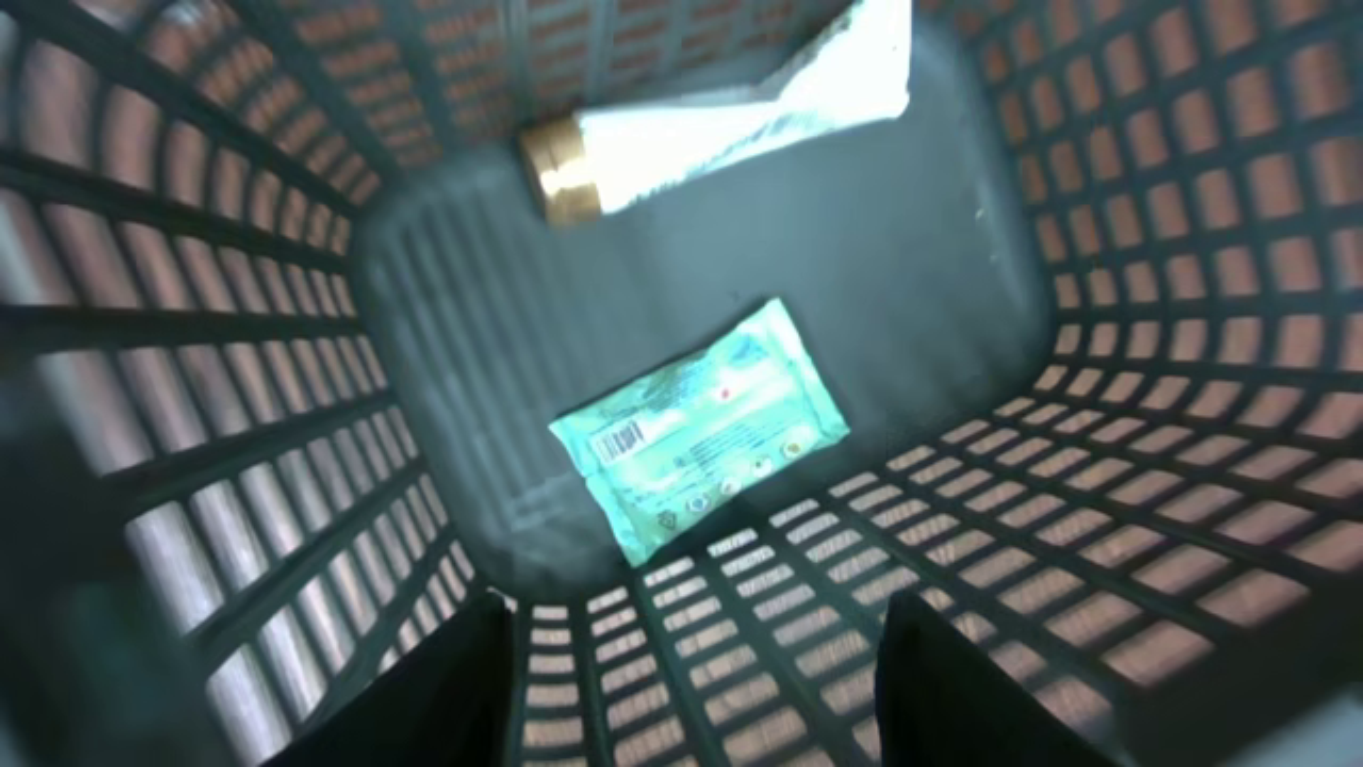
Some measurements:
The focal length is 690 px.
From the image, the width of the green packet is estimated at 7.6 centimeters.
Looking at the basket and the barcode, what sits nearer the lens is the basket.
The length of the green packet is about 13.6 centimeters.
